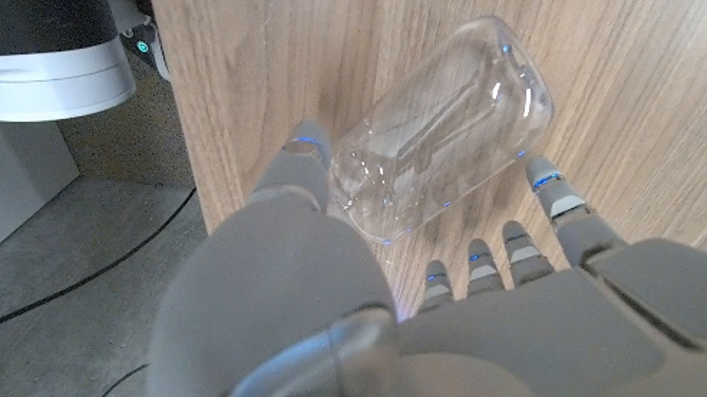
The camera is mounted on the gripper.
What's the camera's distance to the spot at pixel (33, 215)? approximately 1119 millimeters
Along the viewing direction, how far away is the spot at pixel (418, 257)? approximately 252 millimeters
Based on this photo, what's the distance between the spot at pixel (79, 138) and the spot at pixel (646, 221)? approximately 1494 millimeters
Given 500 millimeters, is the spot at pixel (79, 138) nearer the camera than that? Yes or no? no
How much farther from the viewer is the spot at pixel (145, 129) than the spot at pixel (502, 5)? approximately 1000 millimeters
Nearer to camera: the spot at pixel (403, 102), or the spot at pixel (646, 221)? the spot at pixel (403, 102)
